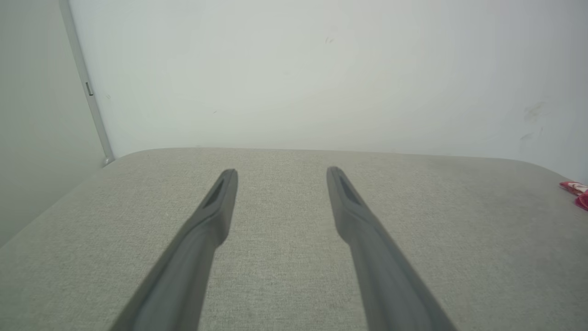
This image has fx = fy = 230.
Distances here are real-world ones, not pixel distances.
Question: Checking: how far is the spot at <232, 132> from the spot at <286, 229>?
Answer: It comes to 18.7 inches.

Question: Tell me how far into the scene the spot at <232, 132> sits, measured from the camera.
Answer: About 27.3 inches.

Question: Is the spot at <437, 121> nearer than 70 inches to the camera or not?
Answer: yep

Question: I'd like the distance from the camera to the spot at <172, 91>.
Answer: It's 24.9 inches away.

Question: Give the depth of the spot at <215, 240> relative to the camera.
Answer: 3.1 inches from the camera.

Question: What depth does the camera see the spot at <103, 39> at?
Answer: Roughly 22.0 inches from the viewpoint.

